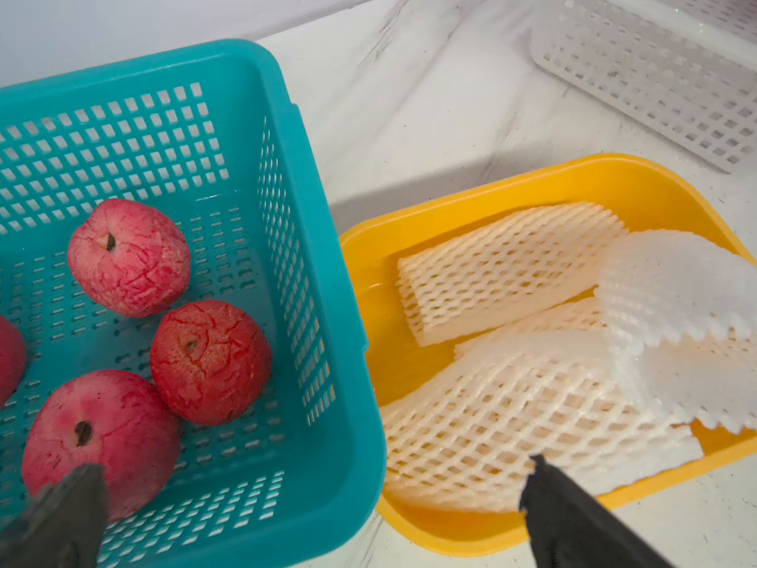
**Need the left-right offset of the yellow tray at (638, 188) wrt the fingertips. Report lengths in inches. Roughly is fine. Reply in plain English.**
The arm's lateral step to align the jaws with the yellow tray at (638, 188) is 8 inches to the right.

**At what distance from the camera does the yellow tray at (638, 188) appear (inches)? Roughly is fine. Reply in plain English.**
The picture puts the yellow tray at (638, 188) at a depth of 11 inches.

